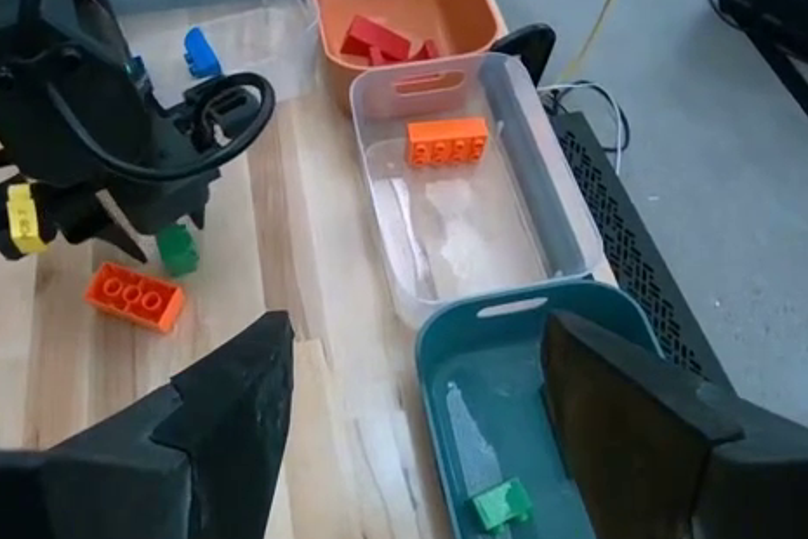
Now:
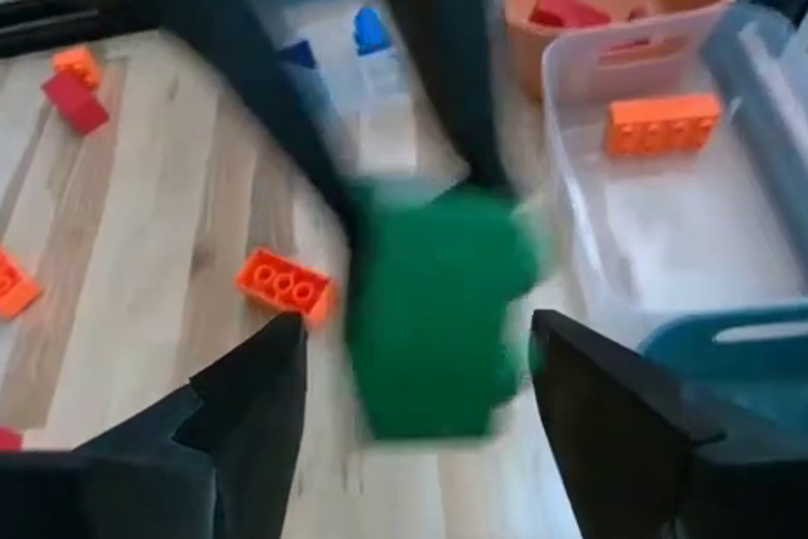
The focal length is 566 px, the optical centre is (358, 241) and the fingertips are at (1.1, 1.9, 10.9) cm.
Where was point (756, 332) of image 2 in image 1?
[503, 309]
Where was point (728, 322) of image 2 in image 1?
[486, 302]
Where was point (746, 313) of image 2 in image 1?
[497, 296]
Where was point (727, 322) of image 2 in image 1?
[481, 306]
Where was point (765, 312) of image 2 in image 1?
[510, 293]
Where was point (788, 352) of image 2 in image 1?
[526, 320]
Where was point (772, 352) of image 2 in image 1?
[512, 321]
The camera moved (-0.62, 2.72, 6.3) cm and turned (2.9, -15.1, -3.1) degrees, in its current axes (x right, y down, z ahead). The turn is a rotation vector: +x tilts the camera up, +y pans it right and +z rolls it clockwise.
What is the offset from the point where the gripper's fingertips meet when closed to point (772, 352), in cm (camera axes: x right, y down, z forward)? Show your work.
In image 1: (512, 321)
Lens distortion: small
Without the rotation = (512, 321) rotated by (-2.9, 15.1, 3.1) degrees = (685, 375)
Disparity in x = 685 - 772 = -87 px
Pixels from centre = 685 - 358 = 327 px
Depth = (focal length · move right - pixels from centre · move ahead) / disparity = (566 · (-0.62) - 327 · 6.3) / (-87) = (-350.92 - 2060.1) / (-87) = -2411.02 / (-87) = 27.7 cm
Right of the camera ≈ 20.5 cm
Down from the camera ≈ 5.5 cm
From the fingertips = (right, down, depth) - fingertips = (20.5, 5.5, 27.7) - (1.1, 1.9, 10.9) = (19.4, 3.6, 16.8) cm
Between the fingers? no
